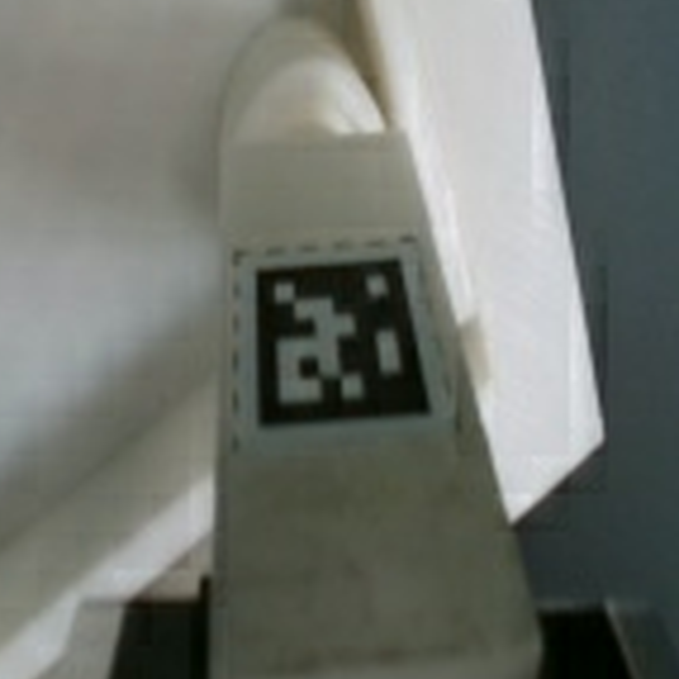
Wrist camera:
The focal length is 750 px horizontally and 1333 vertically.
Which one is deeper in the image, pixel <35, 519> or pixel <372, 130>?
Pixel <35, 519>
Depth reading at pixel <557, 377> (centimetres)?
15.6 cm
Can you tell how far pixel <524, 173> is from the camera (centimetres)?
14.4 cm
Estimate how far from the lens pixel <510, 415> is. (Unit: centimetres)
15.6 cm
Let me check the distance from pixel <35, 519> to pixel <524, 173>. (Unit: centimetres)
11.5 cm
Less than 10 cm between the lens and pixel <73, 500>?
No
Pixel <624, 633> to pixel <73, 500>, how far (centimetres)?
12.5 cm
